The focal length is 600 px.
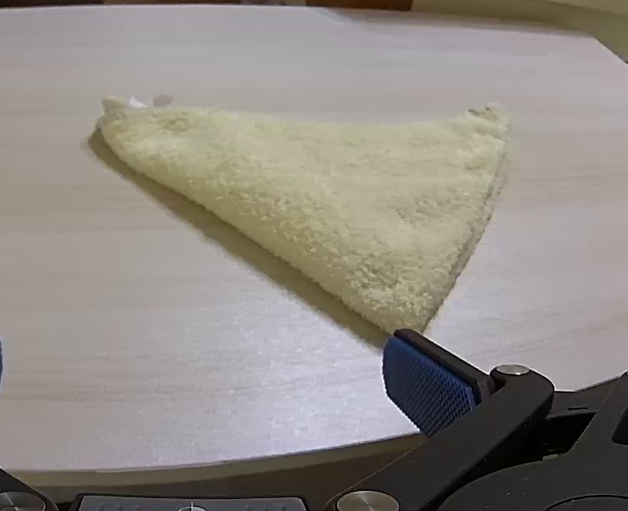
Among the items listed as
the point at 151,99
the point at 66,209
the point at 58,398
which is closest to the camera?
the point at 58,398

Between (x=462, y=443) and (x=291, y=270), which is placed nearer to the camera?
(x=462, y=443)

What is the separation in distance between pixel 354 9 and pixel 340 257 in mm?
340

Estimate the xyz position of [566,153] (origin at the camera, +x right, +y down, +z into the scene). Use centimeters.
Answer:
(17.8, -6.5, 38.8)

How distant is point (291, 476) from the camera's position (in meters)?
0.200

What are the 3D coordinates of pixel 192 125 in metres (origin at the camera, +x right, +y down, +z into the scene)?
(-0.060, -0.065, 0.293)

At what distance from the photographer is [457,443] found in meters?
0.082

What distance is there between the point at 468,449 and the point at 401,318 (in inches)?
6.23

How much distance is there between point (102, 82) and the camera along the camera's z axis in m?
0.348

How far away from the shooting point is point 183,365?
0.217 meters

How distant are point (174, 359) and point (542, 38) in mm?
506

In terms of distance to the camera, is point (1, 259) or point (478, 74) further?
point (478, 74)

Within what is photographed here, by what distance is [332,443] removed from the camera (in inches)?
8.14

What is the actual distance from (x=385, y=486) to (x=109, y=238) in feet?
0.688

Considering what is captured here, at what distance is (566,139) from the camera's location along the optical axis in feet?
1.328

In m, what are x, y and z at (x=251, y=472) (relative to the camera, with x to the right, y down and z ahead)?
(-0.018, 0.073, 0.193)

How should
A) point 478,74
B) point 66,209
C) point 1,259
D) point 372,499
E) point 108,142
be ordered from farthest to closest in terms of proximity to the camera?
point 478,74, point 108,142, point 66,209, point 1,259, point 372,499

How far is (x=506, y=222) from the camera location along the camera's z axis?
0.319 meters

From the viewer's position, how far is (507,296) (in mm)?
277

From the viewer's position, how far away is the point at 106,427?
7.50 inches

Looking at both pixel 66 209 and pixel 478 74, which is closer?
pixel 66 209

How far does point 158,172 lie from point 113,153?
0.115 feet

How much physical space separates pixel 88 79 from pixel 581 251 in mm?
314
